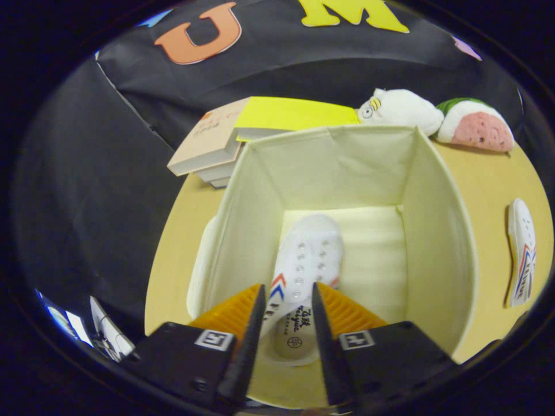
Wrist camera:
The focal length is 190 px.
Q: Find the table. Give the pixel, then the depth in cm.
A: x=176, y=242, 40.3 centimeters
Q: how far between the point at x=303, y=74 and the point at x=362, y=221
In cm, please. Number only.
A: 47.3
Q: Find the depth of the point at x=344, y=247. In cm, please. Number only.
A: 24.4
